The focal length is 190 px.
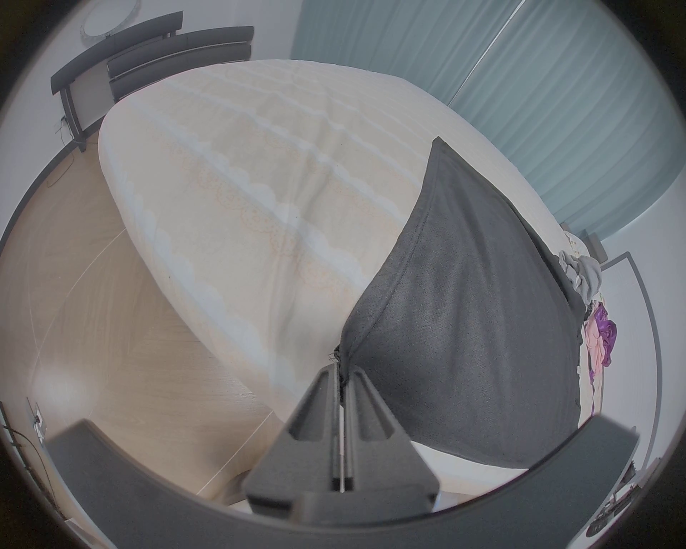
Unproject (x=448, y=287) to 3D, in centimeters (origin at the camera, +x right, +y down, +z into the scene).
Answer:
(8.6, 1.0, 13.8)

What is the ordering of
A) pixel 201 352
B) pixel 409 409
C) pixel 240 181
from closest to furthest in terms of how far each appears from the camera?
pixel 409 409 < pixel 240 181 < pixel 201 352

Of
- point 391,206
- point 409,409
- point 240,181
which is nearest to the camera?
point 409,409

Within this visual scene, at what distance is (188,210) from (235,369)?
113 millimetres

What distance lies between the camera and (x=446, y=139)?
0.327 meters

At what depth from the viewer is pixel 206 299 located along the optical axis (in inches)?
3.74

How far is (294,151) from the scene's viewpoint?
154 mm

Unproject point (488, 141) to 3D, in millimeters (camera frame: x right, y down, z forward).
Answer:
(791, -721, 696)

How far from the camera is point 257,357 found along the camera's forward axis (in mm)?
93

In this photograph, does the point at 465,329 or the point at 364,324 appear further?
the point at 465,329

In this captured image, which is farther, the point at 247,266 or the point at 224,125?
the point at 224,125

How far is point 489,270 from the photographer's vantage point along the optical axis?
0.549 ft

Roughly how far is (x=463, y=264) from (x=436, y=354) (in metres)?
0.091

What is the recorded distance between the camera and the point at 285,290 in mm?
106

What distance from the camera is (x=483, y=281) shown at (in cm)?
15.8

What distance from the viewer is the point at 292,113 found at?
184 mm

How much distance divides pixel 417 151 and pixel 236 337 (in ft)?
1.049

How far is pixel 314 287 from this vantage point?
0.368 ft

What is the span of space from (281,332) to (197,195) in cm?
11.7

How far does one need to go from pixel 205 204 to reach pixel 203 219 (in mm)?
13

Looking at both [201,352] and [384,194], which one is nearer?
[384,194]

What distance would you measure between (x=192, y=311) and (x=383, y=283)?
12.6 centimetres

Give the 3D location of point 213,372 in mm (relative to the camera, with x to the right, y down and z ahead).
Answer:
(-332, 250, 385)
